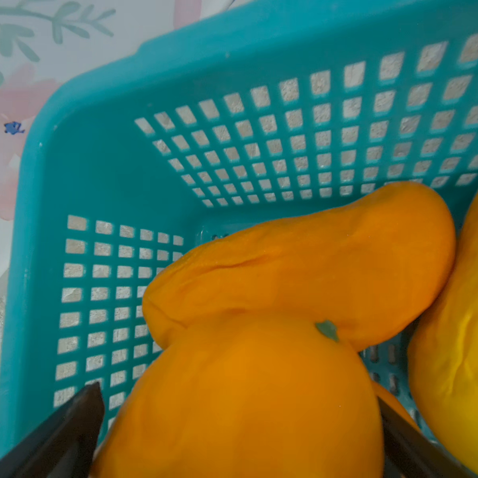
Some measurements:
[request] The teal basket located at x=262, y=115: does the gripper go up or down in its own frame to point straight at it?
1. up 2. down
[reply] 1
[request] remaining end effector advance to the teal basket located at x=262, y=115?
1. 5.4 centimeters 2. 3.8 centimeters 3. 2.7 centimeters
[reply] 1
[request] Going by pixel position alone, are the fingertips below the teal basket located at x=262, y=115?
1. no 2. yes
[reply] 2
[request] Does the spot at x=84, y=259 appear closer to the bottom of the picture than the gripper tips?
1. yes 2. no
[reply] 2
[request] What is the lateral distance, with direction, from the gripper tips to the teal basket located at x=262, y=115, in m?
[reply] Right: 0.014 meters.
